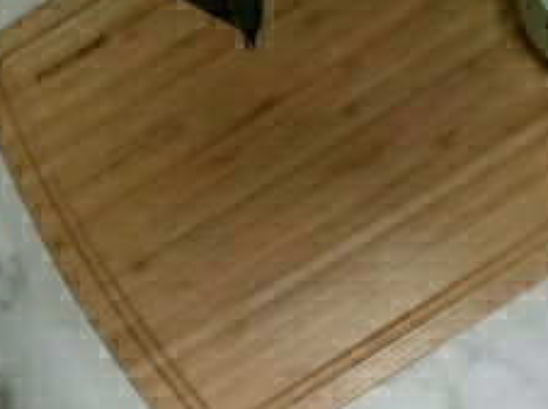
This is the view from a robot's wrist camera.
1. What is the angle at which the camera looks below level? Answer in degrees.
82
